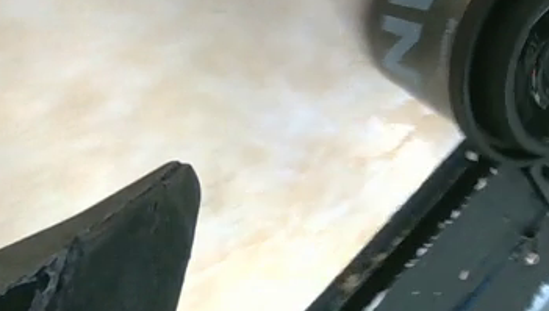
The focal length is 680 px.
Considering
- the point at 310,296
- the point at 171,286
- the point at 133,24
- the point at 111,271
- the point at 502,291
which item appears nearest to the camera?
the point at 111,271

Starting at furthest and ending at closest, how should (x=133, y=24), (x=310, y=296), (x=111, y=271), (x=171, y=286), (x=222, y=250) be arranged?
(x=310, y=296) > (x=222, y=250) > (x=133, y=24) > (x=171, y=286) > (x=111, y=271)

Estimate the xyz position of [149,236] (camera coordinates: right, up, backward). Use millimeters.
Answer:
(-21, -14, -127)

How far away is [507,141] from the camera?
0.253 meters

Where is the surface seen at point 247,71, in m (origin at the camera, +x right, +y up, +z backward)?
(-0.011, 0.038, -0.309)

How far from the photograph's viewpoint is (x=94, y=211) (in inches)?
4.73

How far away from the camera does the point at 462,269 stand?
416mm

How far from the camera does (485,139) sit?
0.256 meters

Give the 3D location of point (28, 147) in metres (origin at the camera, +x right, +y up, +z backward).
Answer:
(-0.093, 0.004, -0.281)

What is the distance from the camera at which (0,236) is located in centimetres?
29.0

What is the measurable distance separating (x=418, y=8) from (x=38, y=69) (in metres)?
0.151

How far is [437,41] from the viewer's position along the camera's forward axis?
25.5 centimetres

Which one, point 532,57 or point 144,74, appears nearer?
point 532,57

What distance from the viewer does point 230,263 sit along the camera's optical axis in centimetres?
34.2

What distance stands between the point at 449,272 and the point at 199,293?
160mm

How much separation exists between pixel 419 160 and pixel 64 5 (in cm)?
20.1

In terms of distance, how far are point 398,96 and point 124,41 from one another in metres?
0.144

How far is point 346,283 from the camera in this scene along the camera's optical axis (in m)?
0.382

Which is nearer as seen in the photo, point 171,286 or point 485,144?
point 171,286

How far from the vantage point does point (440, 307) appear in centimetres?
41.8

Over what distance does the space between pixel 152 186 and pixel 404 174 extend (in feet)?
0.841

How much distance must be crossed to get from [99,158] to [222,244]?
7.5 centimetres

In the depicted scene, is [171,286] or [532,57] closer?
[171,286]
